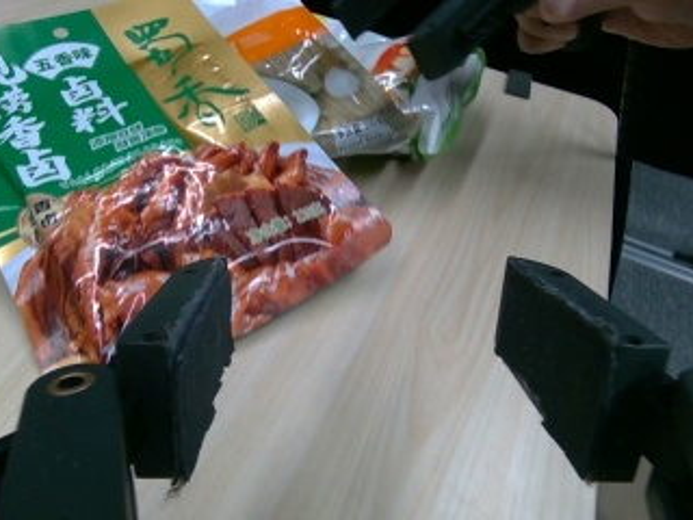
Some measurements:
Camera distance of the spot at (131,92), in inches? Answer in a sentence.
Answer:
That's 9.9 in.
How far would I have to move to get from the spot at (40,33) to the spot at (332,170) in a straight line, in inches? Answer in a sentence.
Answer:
I'd say 7.5 in.
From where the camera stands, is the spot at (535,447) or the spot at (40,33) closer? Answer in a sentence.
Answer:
The closer one is the spot at (535,447).
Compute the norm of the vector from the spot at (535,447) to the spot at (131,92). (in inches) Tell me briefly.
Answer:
Approximately 10.3 in.
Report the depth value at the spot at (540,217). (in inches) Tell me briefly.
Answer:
11.5 in or so.
